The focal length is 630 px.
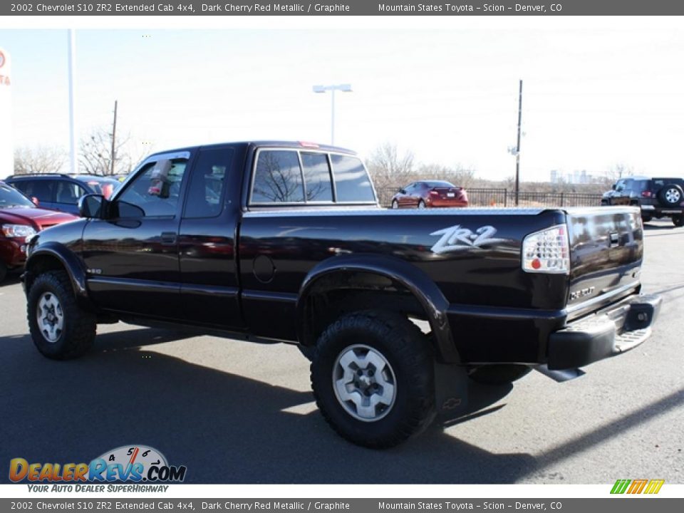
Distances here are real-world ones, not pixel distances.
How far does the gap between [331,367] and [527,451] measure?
132 cm

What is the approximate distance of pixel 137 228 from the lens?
5352mm

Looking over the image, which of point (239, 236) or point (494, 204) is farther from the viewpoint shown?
point (494, 204)

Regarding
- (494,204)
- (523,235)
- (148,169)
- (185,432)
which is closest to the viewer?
(523,235)

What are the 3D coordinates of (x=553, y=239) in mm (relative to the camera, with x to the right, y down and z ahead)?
(1149, -91, 3416)

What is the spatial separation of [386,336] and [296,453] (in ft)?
2.99

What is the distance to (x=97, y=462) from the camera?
3.77m

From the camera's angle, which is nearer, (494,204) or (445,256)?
(445,256)

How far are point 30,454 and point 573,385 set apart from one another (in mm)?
4041

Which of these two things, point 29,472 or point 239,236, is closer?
point 29,472

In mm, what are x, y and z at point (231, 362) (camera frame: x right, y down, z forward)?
(-1056, 1008, 6004)

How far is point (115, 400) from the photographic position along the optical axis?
489 cm

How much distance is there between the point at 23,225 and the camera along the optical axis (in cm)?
1035

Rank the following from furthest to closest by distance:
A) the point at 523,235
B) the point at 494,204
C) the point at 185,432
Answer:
the point at 494,204
the point at 185,432
the point at 523,235

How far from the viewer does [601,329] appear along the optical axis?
3533 mm

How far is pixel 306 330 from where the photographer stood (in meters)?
4.36

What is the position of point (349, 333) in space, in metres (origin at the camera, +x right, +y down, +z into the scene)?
(0.05, 0.49, 3.98)

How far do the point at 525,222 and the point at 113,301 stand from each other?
380 centimetres

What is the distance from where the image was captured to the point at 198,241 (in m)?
4.84

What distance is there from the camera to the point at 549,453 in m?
3.86

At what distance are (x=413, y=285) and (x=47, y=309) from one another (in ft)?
13.4

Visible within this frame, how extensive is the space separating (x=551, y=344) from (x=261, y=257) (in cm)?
207

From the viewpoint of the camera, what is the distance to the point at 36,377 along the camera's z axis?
5.44 meters
